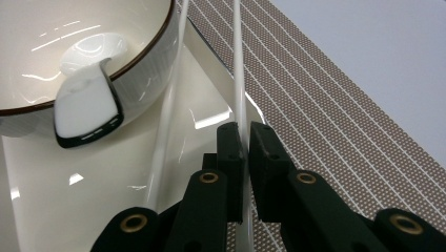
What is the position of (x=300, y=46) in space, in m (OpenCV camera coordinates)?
(0.063, -0.065, 0.185)

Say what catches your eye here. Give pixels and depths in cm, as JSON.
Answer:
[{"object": "bowl", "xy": [79, 58], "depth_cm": 14.6}, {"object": "white spoon", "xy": [86, 107], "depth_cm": 6.1}, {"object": "glossy white tray", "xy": [58, 177], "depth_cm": 13.1}]

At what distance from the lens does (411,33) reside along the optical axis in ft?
0.64

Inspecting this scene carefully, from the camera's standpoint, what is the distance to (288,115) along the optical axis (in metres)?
0.15

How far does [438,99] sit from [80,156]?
0.812 ft

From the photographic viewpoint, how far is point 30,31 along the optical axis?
134 mm

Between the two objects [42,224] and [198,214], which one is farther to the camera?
[42,224]

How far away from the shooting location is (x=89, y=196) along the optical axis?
127mm

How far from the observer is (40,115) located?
0.262ft

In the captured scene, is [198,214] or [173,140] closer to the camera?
[198,214]

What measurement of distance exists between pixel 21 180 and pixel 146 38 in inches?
4.35

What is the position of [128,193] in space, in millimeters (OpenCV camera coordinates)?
(-54, 38, 128)

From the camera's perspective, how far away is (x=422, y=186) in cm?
13.4

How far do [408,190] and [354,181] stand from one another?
31 mm

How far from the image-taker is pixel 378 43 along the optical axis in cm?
19.0

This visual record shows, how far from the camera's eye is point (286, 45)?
18.6 cm

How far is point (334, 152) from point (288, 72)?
0.221 ft

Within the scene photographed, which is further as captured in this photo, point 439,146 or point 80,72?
point 439,146
